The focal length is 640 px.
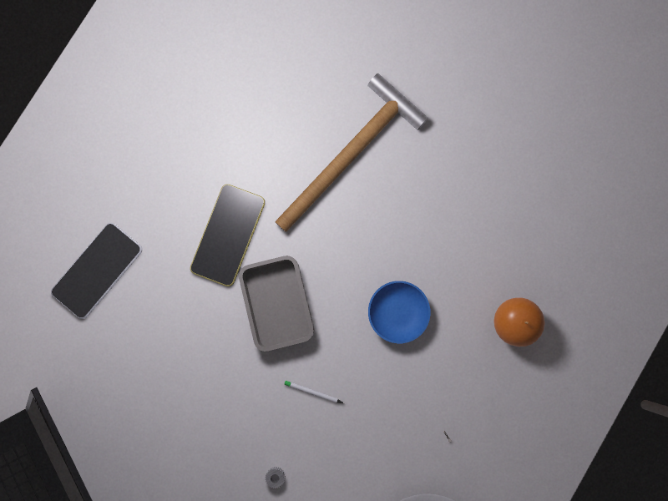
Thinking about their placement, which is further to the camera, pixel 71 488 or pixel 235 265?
pixel 235 265

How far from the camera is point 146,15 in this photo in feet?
3.55

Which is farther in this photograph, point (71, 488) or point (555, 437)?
point (555, 437)

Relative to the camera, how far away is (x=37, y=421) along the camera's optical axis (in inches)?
35.92

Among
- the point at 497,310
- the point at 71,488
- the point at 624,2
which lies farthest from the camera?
the point at 624,2

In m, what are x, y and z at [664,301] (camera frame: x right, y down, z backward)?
(0.528, 0.082, -1.029)

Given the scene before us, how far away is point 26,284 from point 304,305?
0.46 meters

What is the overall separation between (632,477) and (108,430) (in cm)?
154.8

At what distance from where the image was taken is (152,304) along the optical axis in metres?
1.04

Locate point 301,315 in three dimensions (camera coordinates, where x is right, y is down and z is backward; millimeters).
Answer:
(-52, 104, -1031)

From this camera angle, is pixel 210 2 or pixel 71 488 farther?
pixel 210 2

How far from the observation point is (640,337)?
1.02m

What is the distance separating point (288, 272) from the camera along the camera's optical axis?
3.402ft

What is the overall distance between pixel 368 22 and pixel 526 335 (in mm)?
569

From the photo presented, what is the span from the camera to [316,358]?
102.7cm

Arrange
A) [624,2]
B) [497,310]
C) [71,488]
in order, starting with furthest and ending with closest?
[624,2], [497,310], [71,488]

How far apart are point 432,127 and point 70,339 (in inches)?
26.78

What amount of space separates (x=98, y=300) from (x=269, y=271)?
278mm

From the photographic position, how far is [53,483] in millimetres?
1002

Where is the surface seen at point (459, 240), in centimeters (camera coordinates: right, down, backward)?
(20.4, -1.7, -104.2)

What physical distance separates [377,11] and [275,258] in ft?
1.48

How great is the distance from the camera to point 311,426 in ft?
3.34

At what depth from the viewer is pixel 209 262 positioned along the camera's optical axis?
3.394 feet
